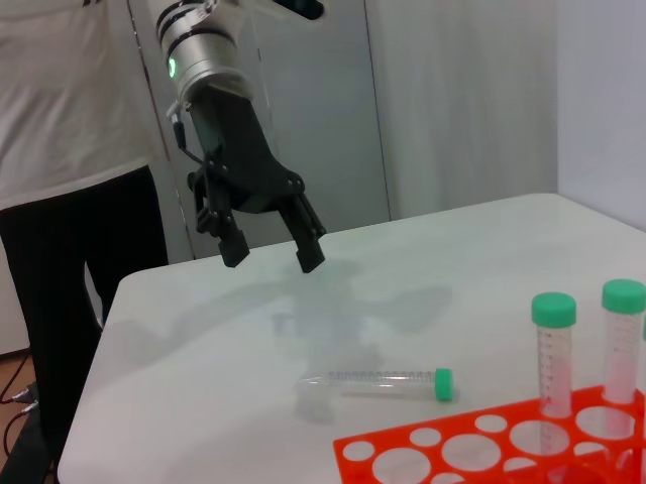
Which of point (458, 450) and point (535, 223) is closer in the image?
point (458, 450)

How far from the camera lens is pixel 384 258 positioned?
2.438 ft

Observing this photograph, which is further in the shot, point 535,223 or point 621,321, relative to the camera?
point 535,223

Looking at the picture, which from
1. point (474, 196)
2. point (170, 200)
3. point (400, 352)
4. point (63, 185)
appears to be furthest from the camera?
point (170, 200)

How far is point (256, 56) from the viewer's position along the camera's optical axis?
1958 millimetres

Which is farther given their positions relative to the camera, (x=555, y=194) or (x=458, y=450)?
(x=555, y=194)

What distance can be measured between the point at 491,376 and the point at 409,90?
134.4cm

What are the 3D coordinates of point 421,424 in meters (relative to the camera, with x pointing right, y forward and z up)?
(0.053, 0.356, -0.105)

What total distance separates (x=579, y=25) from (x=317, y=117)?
4.390 ft

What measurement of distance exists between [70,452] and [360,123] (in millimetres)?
1714

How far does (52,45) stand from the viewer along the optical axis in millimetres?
1023

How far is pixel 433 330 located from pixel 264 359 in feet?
0.517

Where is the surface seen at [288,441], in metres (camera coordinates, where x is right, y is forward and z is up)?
(-0.030, 0.444, -0.143)

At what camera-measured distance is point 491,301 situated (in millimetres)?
606

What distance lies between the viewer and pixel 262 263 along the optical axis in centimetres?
76.9

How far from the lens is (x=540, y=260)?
683 mm

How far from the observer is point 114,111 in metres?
1.158

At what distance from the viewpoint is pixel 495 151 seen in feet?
4.323

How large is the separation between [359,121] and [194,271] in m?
1.384

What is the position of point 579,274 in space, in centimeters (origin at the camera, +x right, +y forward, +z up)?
(25.9, 63.8, -3.2)

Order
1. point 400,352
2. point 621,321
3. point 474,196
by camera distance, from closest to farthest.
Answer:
1. point 621,321
2. point 400,352
3. point 474,196

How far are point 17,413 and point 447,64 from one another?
4.894ft

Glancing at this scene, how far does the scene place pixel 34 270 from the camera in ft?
3.787
